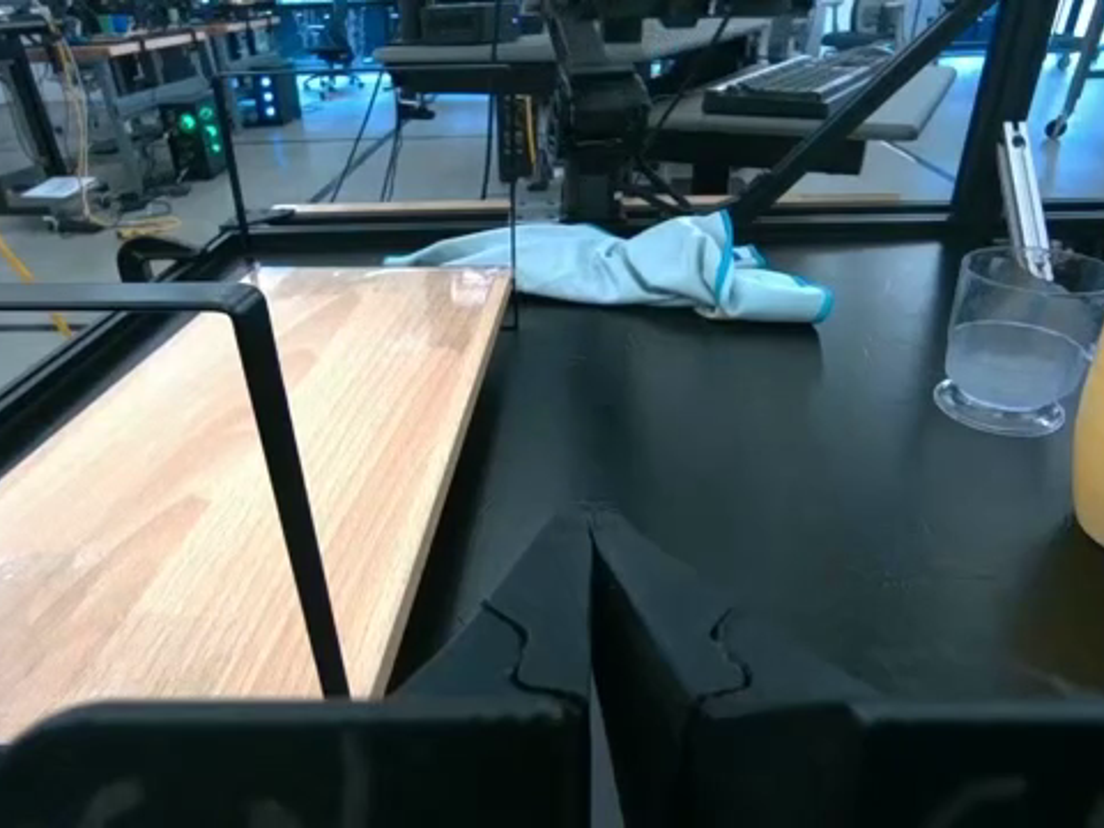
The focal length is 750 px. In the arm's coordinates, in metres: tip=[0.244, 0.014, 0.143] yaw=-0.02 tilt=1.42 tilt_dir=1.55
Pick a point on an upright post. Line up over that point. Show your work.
Upright post: at (295, 518)
Spot straight below the gripper: below the picture
Offset right in the picture ~ -0.058 m
Offset up in the picture ~ 0.039 m
Picture right, in the arm's axes = (cos(yaw), sin(yaw)) = (cos(-0.02), sin(-0.02)) = (1.000, -0.020)
Picture up, in the arm's axes = (-sin(yaw), cos(yaw)) = (0.020, 1.000)
Move = offset right * picture right + offset up * picture up = -0.058 * (1.000, -0.020) + 0.039 * (0.020, 1.000) = (-0.057, 0.040) m
Goal = tip + move = (0.244, 0.014) + (-0.057, 0.040) = (0.187, 0.054) m
Distance to move = sqrt((-0.057)**2 + 0.040**2) = 0.070 m
Lined up already (within 0.02 m)? 0.070 >= 0.02, so no
